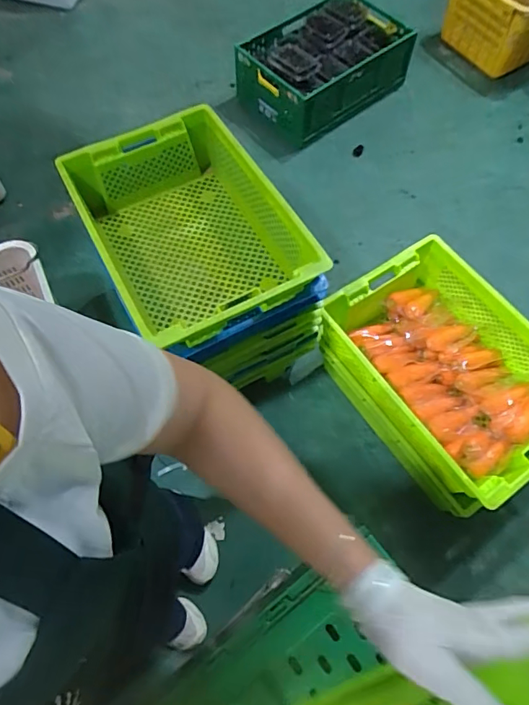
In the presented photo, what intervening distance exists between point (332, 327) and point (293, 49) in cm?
144.0

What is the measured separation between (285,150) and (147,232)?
0.879m

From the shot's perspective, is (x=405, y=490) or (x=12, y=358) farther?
(x=405, y=490)

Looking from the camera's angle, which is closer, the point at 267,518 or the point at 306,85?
the point at 267,518

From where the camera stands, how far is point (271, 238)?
118.4cm

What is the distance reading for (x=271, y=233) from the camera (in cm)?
117.0

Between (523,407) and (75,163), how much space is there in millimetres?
1262

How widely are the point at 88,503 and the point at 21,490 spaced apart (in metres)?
0.054

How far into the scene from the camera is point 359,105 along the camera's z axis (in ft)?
6.459

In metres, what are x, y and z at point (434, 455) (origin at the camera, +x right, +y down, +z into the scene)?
(0.392, 0.236, 1.104)

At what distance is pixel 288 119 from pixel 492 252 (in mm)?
928

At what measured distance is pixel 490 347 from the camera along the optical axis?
129.4cm

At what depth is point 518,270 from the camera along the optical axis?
1.683 meters

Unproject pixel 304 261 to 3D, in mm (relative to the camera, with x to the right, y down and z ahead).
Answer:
(89, -203, 1071)

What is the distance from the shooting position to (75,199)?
1.107 m

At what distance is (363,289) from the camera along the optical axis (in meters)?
1.232

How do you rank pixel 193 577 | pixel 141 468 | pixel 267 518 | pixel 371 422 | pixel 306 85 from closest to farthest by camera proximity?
pixel 267 518 < pixel 141 468 < pixel 193 577 < pixel 371 422 < pixel 306 85

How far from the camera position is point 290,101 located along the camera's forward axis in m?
1.818

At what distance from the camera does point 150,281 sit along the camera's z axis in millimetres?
1305

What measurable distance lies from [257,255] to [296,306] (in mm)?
241

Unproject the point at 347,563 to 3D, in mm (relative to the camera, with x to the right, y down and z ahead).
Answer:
(58, 147, 333)

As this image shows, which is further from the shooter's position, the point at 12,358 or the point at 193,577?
the point at 193,577

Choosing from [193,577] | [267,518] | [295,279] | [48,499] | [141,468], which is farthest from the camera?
[193,577]
